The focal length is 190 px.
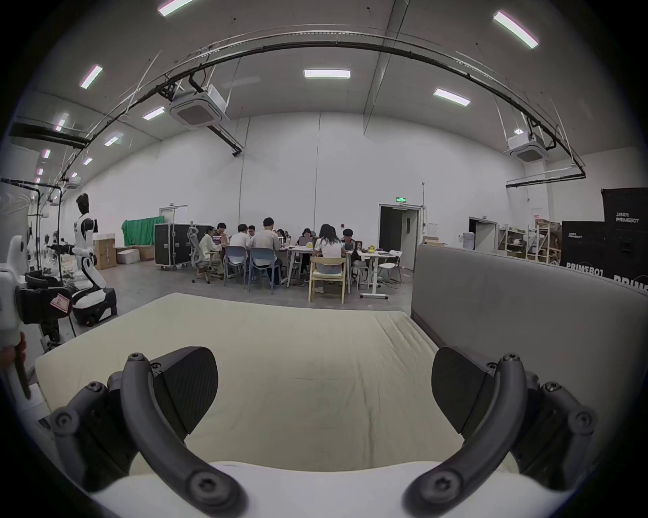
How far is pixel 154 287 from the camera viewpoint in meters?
2.837

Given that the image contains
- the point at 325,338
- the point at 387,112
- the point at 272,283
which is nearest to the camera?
the point at 325,338

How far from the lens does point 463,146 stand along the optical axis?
5.484 metres

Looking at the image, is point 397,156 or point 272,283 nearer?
point 272,283

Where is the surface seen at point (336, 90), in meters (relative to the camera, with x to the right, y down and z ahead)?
(0.401, -5.115, 4.355)

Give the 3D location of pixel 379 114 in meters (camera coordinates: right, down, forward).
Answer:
(1.977, -5.164, 5.423)

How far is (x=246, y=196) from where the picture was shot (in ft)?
19.553

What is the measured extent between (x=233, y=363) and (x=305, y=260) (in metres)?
3.989

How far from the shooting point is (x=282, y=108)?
525.7 cm

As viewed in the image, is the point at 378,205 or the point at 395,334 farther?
the point at 378,205

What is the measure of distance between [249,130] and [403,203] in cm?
609.3

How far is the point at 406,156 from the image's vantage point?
5671mm

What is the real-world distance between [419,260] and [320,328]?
77.8 cm

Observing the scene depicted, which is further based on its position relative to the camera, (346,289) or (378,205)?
(378,205)

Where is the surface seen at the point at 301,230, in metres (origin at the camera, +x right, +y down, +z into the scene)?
(-0.707, -0.934, 6.056)

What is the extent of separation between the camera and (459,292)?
717 mm

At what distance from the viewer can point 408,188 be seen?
5819 mm

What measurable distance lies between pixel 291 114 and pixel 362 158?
3064 mm

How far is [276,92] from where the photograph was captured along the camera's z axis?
4370mm

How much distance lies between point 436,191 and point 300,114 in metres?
5.542

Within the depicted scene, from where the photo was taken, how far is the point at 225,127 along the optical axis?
5.615 meters

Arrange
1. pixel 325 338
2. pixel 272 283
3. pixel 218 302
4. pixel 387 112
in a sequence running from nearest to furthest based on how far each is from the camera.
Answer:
pixel 325 338, pixel 218 302, pixel 272 283, pixel 387 112

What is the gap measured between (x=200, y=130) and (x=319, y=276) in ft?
25.802
